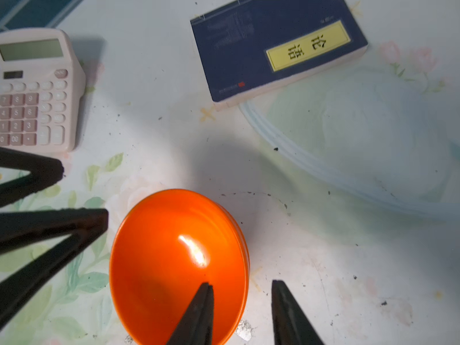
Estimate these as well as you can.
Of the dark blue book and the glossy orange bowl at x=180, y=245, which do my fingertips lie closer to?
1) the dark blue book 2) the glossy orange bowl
2
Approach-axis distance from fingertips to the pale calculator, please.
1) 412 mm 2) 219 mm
2
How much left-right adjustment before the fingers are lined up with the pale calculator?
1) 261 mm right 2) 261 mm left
2
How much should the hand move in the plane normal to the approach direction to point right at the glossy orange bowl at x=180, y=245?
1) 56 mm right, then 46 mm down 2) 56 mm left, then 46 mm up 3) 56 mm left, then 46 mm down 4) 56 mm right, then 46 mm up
3
